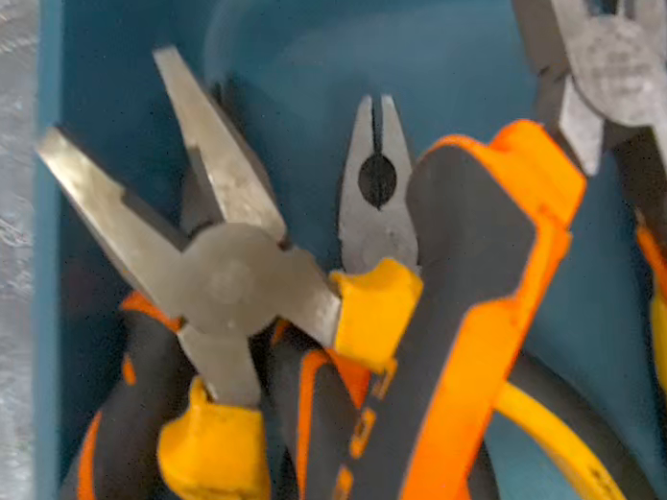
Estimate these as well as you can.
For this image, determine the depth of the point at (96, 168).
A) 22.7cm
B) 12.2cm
B)
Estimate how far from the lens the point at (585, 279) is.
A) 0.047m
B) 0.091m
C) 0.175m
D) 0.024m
C)
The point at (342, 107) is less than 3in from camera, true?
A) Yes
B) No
B)
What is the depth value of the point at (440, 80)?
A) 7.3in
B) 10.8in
A)
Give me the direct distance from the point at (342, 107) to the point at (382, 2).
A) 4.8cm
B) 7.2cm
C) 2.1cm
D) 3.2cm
D)
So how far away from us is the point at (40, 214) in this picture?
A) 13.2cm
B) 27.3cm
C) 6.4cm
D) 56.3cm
A)
